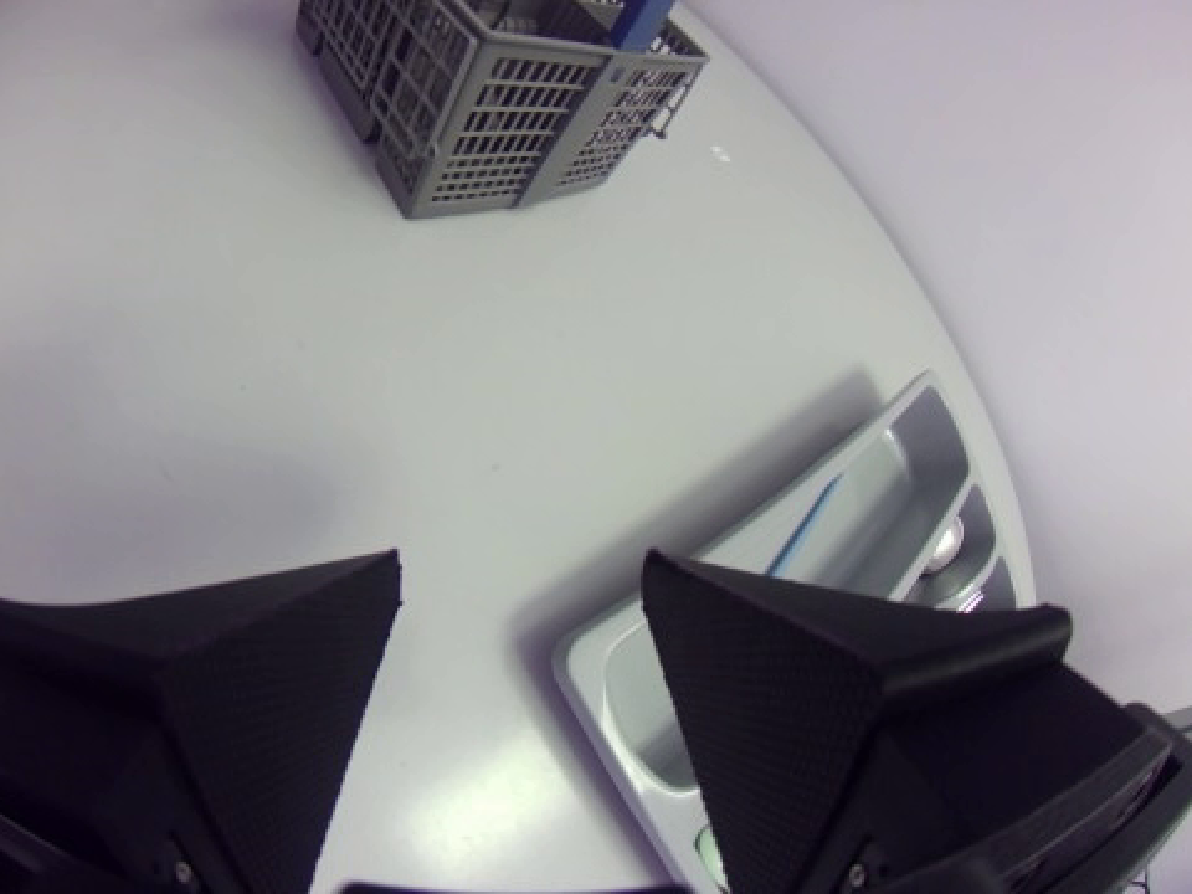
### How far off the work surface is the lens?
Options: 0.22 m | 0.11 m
0.22 m

